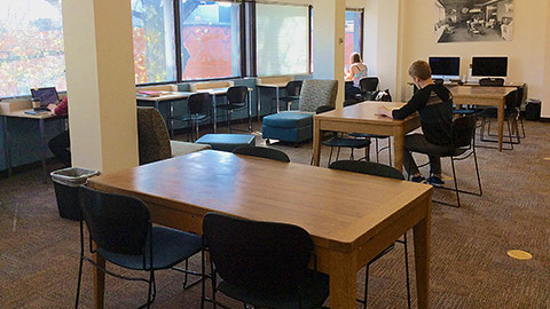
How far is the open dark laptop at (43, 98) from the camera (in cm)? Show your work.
Edge pixels: (31, 97), (59, 97)
True span ~ 31.9 cm
Span in the image = 59 - 31 = 28 px
Focal length ~ 550 px
Depth = focal length * true span / span in the image = 550 * 31.9 / 28 = 626.6 cm
